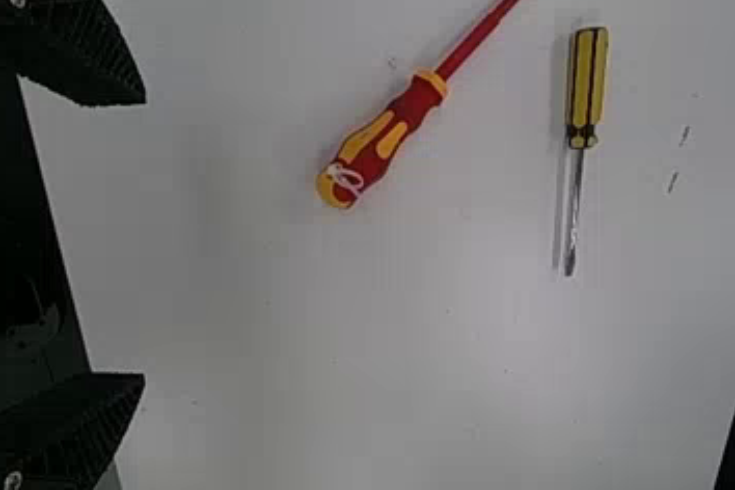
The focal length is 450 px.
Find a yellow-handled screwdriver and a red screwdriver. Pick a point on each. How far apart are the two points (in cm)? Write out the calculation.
Yellow-handled screwdriver: at (590, 42), depth ≈ 28.8 cm
Red screwdriver: at (358, 167), depth ≈ 26.3 cm
Offset across the image ≈ 17.5 cm
Depth offset = 28.8 - 26.3 = 2.5 cm
Distance = √(offset across the image² + depth offset²) = √(17.5² + 2.5²) = 17.7 cm
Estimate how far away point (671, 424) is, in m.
0.449
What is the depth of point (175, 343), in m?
0.303
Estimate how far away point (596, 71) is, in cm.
29.3
